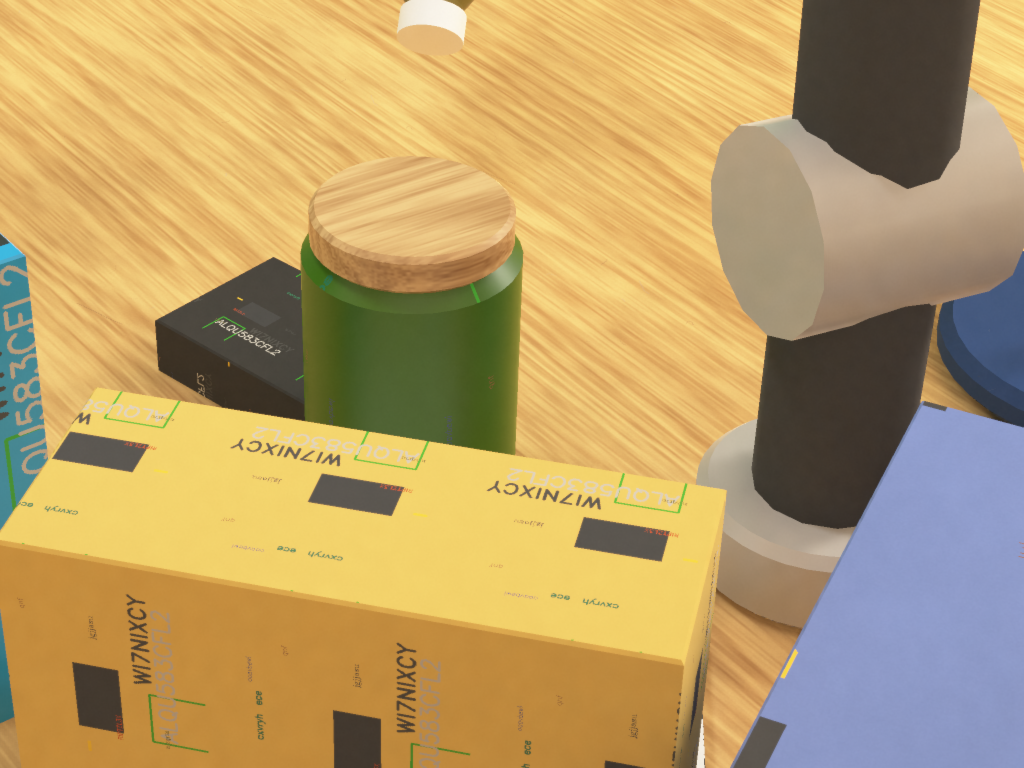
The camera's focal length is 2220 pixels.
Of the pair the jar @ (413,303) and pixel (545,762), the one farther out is the jar @ (413,303).
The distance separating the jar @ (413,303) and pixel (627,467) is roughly 6.0 inches.
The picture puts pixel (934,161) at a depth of 28.2 inches.
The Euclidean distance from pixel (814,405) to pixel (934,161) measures 3.9 inches.
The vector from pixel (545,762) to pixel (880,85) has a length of 11.8 inches.
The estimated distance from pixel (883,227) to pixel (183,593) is 12.6 inches.
